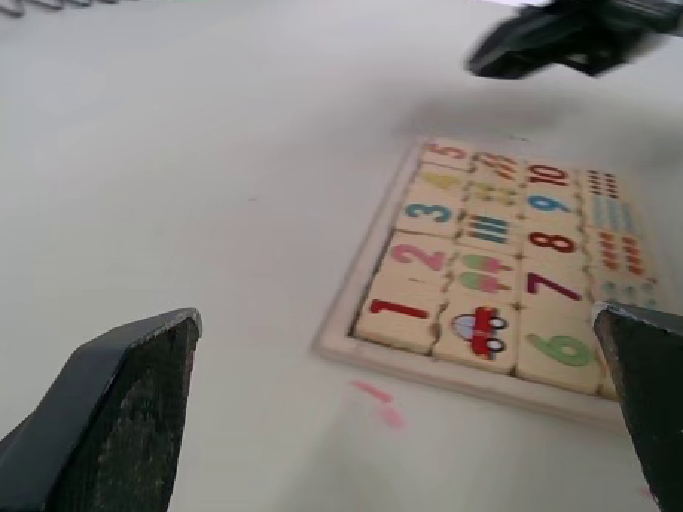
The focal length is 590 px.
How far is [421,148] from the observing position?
35.0cm

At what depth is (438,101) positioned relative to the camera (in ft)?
1.384

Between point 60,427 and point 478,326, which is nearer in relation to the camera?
point 60,427

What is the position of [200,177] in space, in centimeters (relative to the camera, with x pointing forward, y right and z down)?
(29.8, -7.1, -3.9)

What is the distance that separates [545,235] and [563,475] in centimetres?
12.7

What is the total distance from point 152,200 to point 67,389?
21.9 cm

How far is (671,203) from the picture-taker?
320 millimetres

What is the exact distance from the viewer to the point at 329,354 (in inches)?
7.91

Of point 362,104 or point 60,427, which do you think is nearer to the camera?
point 60,427

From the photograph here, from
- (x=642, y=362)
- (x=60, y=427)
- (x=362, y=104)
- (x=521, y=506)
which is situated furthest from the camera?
(x=362, y=104)

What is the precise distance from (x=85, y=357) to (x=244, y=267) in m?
0.166

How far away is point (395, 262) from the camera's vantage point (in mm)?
242

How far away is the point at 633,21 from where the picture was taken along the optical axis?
32.8cm

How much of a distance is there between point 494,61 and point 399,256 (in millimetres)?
155

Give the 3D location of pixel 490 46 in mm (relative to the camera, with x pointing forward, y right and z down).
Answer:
(333, 84, -118)

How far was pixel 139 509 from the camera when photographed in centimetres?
7.4

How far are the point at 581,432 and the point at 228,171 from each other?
0.206 metres

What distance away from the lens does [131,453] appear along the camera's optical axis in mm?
72

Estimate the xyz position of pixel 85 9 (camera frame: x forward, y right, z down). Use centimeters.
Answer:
(55.2, -23.9, -23.0)

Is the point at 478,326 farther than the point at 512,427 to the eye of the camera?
Yes

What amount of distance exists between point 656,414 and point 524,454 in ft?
0.315

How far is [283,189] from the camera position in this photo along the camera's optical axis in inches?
11.63

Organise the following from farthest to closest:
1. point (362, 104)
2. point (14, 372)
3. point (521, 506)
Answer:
point (362, 104)
point (14, 372)
point (521, 506)
